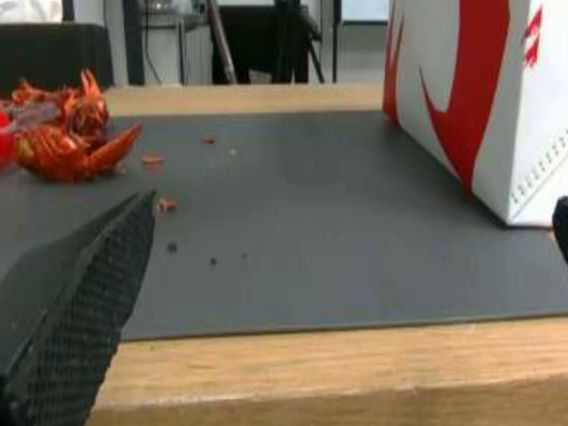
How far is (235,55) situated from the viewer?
9.186ft

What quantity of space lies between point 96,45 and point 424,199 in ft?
1.919

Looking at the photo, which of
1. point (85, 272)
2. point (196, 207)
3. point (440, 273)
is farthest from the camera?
point (196, 207)

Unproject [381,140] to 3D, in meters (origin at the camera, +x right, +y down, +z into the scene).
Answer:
(0.089, -0.049, 0.433)

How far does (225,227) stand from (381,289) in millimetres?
100

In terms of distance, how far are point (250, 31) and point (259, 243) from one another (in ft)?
8.406

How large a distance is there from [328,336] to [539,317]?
8.4 centimetres

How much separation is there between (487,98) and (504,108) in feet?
0.063

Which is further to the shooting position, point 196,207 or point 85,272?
point 196,207

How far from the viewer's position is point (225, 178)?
352mm

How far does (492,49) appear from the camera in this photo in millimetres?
265

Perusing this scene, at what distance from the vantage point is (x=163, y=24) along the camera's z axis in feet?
5.818

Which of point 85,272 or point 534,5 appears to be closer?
point 85,272

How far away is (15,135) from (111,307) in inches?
12.21

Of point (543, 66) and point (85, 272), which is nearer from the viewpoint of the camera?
point (85, 272)

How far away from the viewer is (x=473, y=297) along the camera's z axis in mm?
199

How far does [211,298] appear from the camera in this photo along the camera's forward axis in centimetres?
20.9

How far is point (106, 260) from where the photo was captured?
0.097 meters

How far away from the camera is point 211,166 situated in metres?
0.379

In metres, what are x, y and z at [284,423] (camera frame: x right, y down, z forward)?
(0.001, 0.051, 0.158)

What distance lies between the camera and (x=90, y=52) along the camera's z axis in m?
0.708

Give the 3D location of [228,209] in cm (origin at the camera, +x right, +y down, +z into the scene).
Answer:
(-3.3, -0.2, 29.7)

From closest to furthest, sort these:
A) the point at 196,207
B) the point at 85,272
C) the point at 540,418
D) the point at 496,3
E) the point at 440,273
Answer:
1. the point at 85,272
2. the point at 540,418
3. the point at 440,273
4. the point at 496,3
5. the point at 196,207
